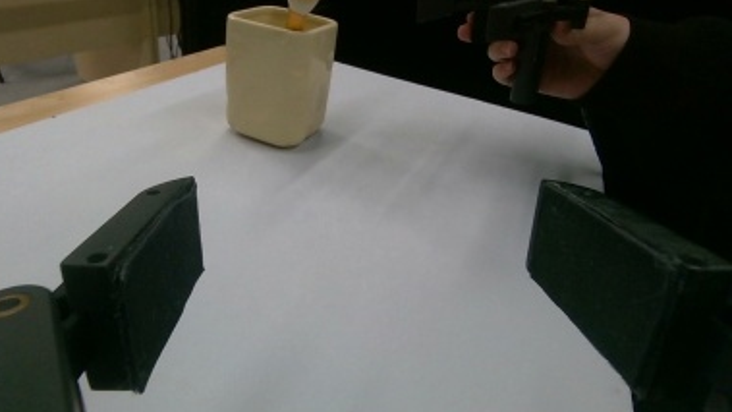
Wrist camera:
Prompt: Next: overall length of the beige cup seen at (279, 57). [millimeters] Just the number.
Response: 133

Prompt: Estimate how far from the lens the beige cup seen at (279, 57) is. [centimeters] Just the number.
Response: 35.3

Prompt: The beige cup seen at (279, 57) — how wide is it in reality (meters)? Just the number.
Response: 0.094

